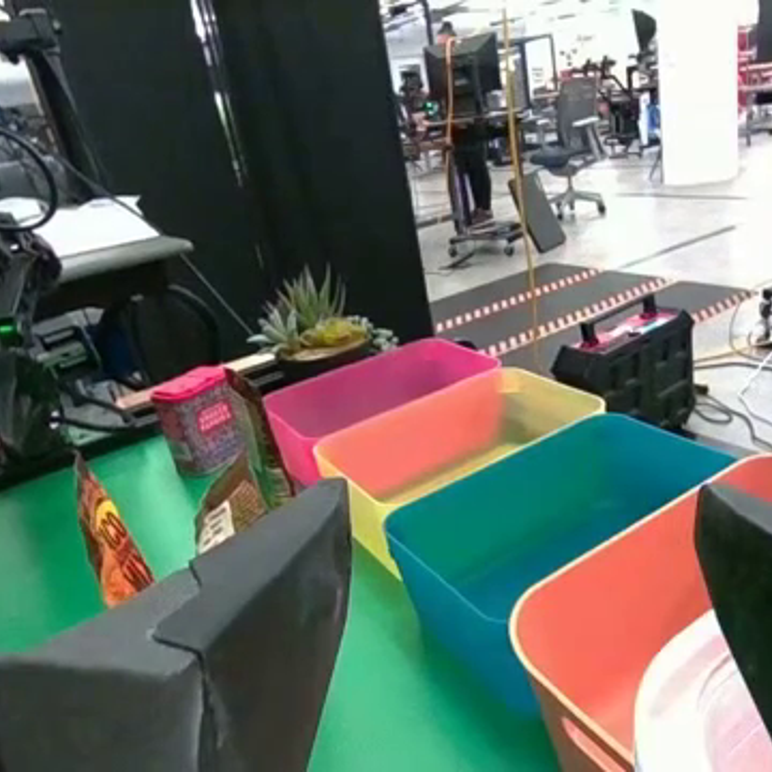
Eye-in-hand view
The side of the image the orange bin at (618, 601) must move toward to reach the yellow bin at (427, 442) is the left.
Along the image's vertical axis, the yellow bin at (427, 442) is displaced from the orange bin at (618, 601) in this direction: up.
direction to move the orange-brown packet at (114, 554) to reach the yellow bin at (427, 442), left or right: right
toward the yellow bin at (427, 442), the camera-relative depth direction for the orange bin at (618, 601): farther
